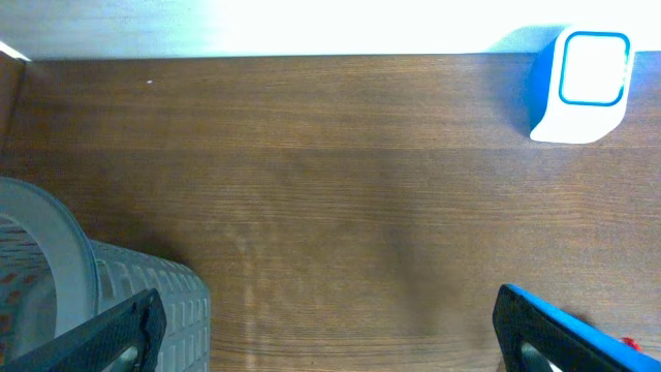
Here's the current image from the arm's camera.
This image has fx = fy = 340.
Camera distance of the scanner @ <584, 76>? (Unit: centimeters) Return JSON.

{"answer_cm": 39.8}

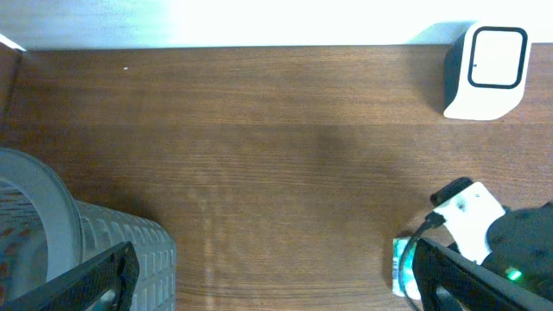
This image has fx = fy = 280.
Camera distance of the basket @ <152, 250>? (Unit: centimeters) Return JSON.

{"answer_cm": 33.5}

